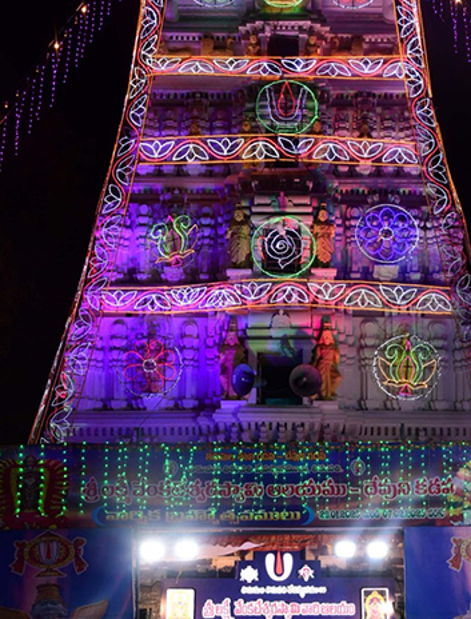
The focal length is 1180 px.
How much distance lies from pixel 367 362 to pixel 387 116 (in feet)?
15.8

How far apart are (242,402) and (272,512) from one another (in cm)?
412

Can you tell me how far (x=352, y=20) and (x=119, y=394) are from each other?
8905 millimetres

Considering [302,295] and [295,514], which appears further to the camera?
[302,295]

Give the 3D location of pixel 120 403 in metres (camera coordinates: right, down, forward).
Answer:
(-1.99, 1.64, 20.58)

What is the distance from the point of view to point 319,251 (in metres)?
21.3

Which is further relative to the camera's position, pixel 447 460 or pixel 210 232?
pixel 210 232

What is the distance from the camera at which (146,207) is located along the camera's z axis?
2172 cm

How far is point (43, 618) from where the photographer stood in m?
15.7

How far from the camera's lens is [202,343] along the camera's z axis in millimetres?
21068

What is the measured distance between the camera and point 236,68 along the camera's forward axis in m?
22.2

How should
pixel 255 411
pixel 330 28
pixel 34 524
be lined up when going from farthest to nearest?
pixel 330 28
pixel 255 411
pixel 34 524

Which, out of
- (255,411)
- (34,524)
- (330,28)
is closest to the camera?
(34,524)

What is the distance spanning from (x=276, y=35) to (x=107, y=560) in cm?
1167

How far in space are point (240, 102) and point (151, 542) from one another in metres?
9.55

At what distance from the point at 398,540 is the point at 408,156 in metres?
7.91

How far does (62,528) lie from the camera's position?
16012 millimetres

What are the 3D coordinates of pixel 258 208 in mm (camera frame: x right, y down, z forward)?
(414, -1816, 21653)

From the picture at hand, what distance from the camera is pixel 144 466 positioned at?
16.2m

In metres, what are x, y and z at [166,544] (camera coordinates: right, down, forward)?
(-1.00, 3.37, 16.81)

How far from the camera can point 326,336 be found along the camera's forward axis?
20799mm

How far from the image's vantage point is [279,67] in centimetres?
2213
